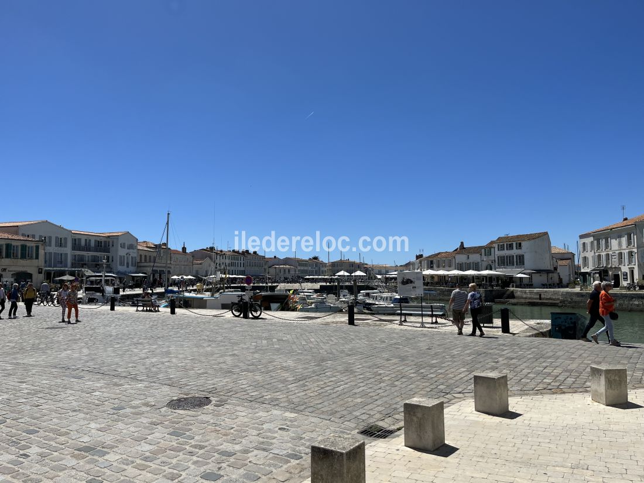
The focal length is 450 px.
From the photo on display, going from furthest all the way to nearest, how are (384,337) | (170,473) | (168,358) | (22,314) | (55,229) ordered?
(55,229)
(22,314)
(384,337)
(168,358)
(170,473)

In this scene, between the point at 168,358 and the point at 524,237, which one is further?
the point at 524,237

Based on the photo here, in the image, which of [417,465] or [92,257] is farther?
[92,257]

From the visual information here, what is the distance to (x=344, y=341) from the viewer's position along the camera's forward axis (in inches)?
555

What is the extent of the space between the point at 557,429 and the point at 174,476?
14.6 feet

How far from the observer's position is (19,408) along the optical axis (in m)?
6.45

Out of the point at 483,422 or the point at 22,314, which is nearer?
the point at 483,422

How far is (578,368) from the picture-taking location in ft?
30.8

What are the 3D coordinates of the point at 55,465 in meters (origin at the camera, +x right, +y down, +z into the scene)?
(-2.64, 2.22, 4.50)

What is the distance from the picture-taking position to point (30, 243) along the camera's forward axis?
1967 inches

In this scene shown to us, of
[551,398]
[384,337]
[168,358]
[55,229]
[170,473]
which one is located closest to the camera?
[170,473]

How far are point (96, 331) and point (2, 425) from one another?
1201 cm

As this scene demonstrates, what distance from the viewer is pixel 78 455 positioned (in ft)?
15.6

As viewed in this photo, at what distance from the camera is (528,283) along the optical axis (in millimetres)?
67500

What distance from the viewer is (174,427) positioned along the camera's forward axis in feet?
18.7

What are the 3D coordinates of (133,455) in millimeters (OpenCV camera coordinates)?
(-1979, 2247, 4777)

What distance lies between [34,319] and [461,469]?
913 inches

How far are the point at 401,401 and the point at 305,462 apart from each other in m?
2.73

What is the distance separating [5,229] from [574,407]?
71071 millimetres

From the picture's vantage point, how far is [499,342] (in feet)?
44.5

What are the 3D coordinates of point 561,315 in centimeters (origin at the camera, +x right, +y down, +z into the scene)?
(812, 250, 1538)

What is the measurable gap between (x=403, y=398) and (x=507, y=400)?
1.59 meters

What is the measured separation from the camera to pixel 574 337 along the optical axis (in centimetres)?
1532
